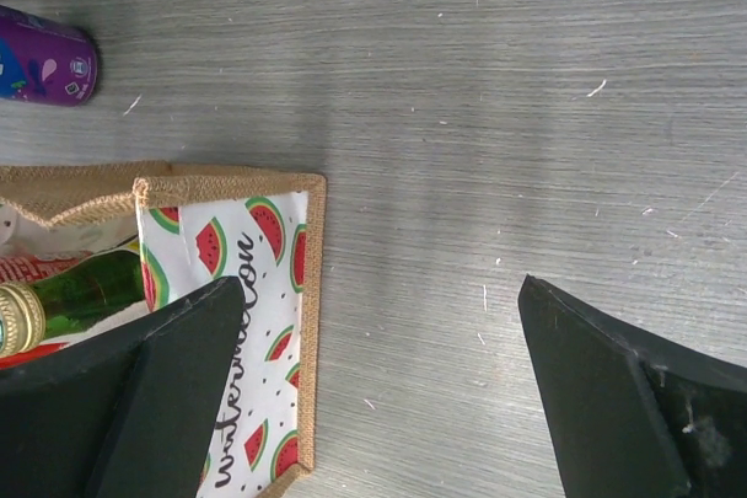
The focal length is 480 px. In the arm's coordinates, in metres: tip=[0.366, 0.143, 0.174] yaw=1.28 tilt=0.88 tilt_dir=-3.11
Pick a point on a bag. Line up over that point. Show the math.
Bag: at (252, 467)
Spot straight below the gripper: (474, 245)
Gap right in the picture: about -0.128 m
Gap up in the picture: about -0.140 m
Picture right, in the arm's axes = (cos(yaw), sin(yaw)) = (cos(1.28), sin(1.28)) = (0.287, 0.958)
Picture up, in the arm's axes = (-sin(yaw), cos(yaw)) = (-0.958, 0.287)
Move = gap right * picture right + gap up * picture up = -0.128 * (0.287, 0.958) + (-0.140) * (-0.958, 0.287) = (0.097, -0.163) m
New position = tip + move = (0.366, 0.143) + (0.097, -0.163) = (0.463, -0.020) m
Distance to move = sqrt(0.097^2 + (-0.163)^2) = 0.190 m
Lined up before moving (within 0.02 m)? 0.190 >= 0.02, so no
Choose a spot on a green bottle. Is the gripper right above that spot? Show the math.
Green bottle: at (64, 304)
Spot straight below the gripper: (474, 245)
Gap right in the picture: about -0.143 m
Gap up in the picture: about -0.016 m
Picture right, in the arm's axes = (cos(yaw), sin(yaw)) = (cos(1.28), sin(1.28)) = (0.287, 0.958)
Picture up, in the arm's axes = (-sin(yaw), cos(yaw)) = (-0.958, 0.287)
Move = gap right * picture right + gap up * picture up = -0.143 * (0.287, 0.958) + (-0.016) * (-0.958, 0.287) = (-0.026, -0.142) m
New position = tip + move = (0.366, 0.143) + (-0.026, -0.142) = (0.340, 0.001) m
Distance to move = sqrt((-0.026)^2 + (-0.142)^2) = 0.144 m
Lined up (within 0.02 m)? 0.144 >= 0.02, so no
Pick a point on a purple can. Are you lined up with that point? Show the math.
Purple can: at (47, 58)
Spot straight below the gripper: (474, 245)
Gap right in the picture: about -0.302 m
Gap up in the picture: about 0.132 m
Picture right, in the arm's axes = (cos(yaw), sin(yaw)) = (cos(1.28), sin(1.28)) = (0.287, 0.958)
Picture up, in the arm's axes = (-sin(yaw), cos(yaw)) = (-0.958, 0.287)
Move = gap right * picture right + gap up * picture up = -0.302 * (0.287, 0.958) + 0.132 * (-0.958, 0.287) = (-0.213, -0.251) m
New position = tip + move = (0.366, 0.143) + (-0.213, -0.251) = (0.153, -0.108) m
Distance to move = sqrt((-0.213)^2 + (-0.251)^2) = 0.329 m
Lined up (within 0.02 m)? 0.329 >= 0.02, so no
